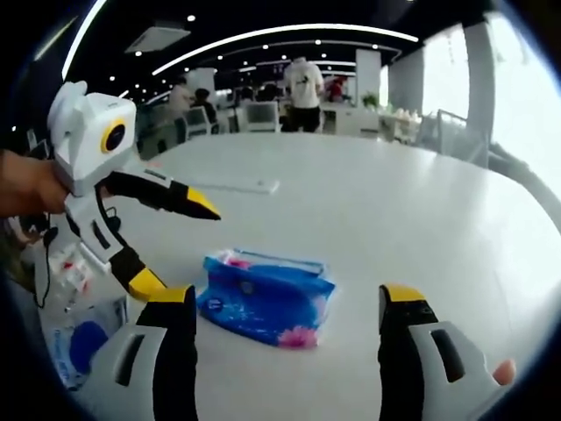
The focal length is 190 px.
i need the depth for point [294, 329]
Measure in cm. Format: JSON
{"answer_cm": 14.4}
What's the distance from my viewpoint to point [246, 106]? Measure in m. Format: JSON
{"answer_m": 2.179}
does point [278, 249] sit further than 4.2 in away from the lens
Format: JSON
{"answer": true}
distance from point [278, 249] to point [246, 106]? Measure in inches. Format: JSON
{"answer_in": 95.5}
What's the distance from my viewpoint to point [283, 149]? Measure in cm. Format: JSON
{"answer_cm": 64.2}
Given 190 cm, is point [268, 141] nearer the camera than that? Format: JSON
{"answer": true}
